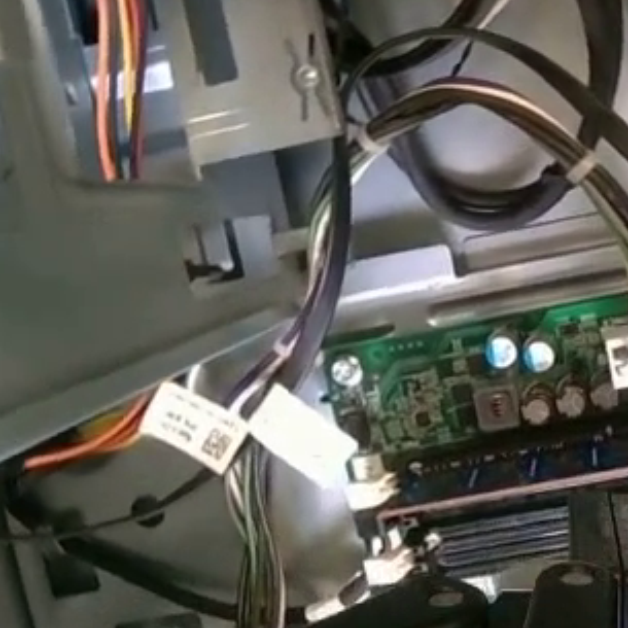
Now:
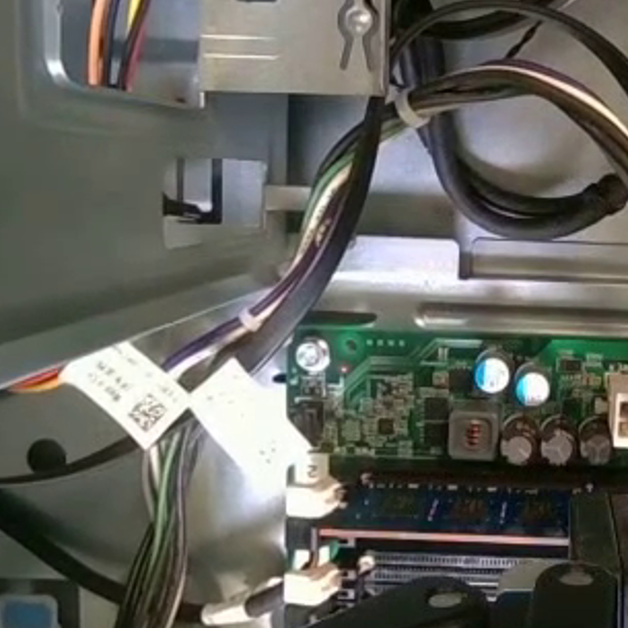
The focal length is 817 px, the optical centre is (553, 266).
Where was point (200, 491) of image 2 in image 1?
[282, 510]
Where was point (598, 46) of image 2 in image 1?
[513, 48]
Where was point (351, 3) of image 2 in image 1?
[298, 64]
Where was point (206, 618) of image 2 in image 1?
[310, 616]
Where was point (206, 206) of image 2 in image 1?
[229, 264]
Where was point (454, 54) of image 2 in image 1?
[405, 84]
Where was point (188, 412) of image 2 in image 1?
[249, 437]
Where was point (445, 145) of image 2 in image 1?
[418, 164]
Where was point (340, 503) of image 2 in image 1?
[394, 490]
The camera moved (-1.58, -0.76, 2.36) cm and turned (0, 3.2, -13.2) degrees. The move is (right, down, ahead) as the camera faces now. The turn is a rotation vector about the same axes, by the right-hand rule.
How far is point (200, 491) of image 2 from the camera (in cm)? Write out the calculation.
Same point in image 1: (282, 510)
Lens distortion: small
Corrected for the turn = (282, 510) rotated by (0, -3.2, 13.2) degrees = (181, 440)
Disparity in y = 440 - 491 = -51 px
Pixels from centre = 440 - 266 = 174 px
Depth = (focal length × move down - pixels from centre × move ahead) / disparity = (817 × (-0.76) - 174 × 2.36) / (-51) = (-620.92 - 410.64) / (-51) = -1031.56 / (-51) = 20.2 cm
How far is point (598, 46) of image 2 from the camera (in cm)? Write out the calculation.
Same point in image 1: (513, 48)
Lens distortion: small
Corrected for the turn = (513, 48) rotated by (0, -3.2, 13.2) degrees = (519, 39)
Disparity in x = 519 - 598 = -79 px
Pixels from centre = 519 - 553 = -34 px
Depth = (focal length × move right - pixels from centre × move ahead) / disparity = (817 × (-1.58) - (-34) × 2.36) / (-79) = (-1290.86 - (-80.24)) / (-79) = -1210.62 / (-79) = 15.3 cm
